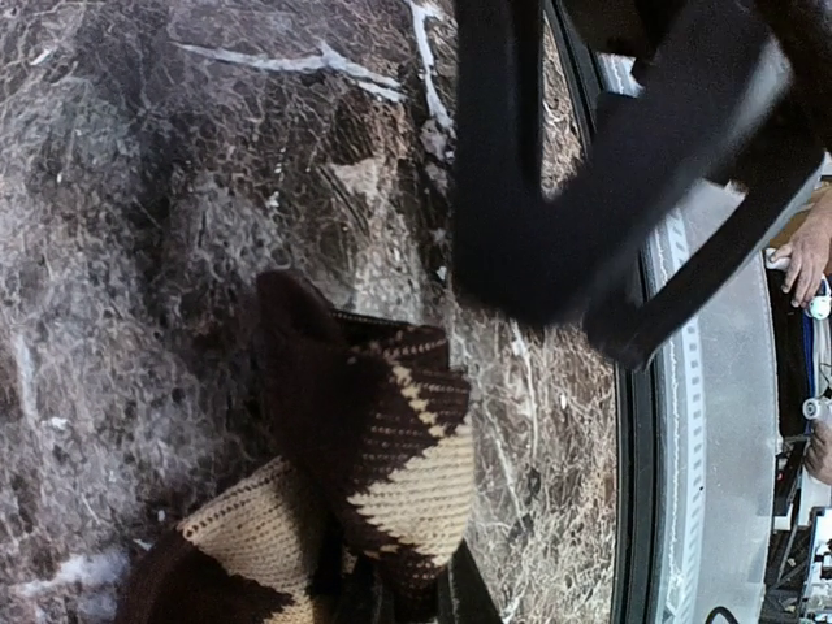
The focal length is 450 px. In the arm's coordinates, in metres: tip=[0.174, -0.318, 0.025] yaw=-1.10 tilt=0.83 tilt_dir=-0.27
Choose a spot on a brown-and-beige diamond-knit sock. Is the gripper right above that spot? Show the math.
Brown-and-beige diamond-knit sock: pixel (368, 402)
Spot straight below the gripper: (378, 533)
Error right in the picture: about -0.025 m
Error up in the picture: about 0.036 m
Picture right, in the arm's axes = (cos(yaw), sin(yaw)) = (cos(-1.10), sin(-1.10)) = (0.454, -0.891)
Picture up, in the arm's axes = (-sin(yaw), cos(yaw)) = (0.891, 0.454)
Move = error right * picture right + error up * picture up = -0.025 * (0.454, -0.891) + 0.036 * (0.891, 0.454) = (0.021, 0.039) m
Goal = tip + move = (0.174, -0.318) + (0.021, 0.039) = (0.195, -0.279) m
Distance to move = sqrt(0.021^2 + 0.039^2) = 0.044 m
Lined up (within 0.02 m)? 0.044 >= 0.02, so no
